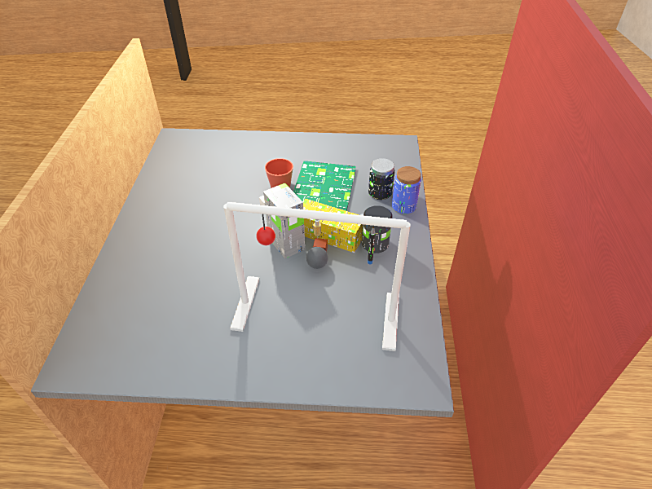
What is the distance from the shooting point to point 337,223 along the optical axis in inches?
52.10

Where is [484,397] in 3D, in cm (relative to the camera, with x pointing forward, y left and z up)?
(164.1, -51.5, -49.6)

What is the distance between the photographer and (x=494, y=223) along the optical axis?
5.259 ft

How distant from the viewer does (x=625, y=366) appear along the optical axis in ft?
2.85

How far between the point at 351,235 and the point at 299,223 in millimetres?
139

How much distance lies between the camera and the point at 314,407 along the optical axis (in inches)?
41.58

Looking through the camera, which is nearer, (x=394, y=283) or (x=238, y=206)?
(x=238, y=206)

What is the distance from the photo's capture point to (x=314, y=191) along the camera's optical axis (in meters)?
1.51

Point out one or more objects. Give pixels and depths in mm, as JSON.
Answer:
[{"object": "box", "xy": [285, 226], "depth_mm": 1255}, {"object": "ball", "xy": [317, 257], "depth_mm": 1270}, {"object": "can", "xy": [381, 231], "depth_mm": 1288}, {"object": "cup", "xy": [278, 169], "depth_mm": 1538}]

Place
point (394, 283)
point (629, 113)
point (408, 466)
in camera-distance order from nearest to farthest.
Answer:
point (629, 113), point (394, 283), point (408, 466)

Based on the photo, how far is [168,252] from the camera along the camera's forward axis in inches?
53.21

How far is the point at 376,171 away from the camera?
143.1 centimetres

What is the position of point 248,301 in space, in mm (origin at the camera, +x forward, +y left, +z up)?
(1216, 187, -136)

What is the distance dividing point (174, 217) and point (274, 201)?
1.220 ft

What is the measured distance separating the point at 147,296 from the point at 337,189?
61.8cm

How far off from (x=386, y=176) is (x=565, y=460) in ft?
3.96

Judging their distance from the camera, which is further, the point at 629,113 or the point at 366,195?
the point at 366,195

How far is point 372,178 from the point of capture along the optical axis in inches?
57.18
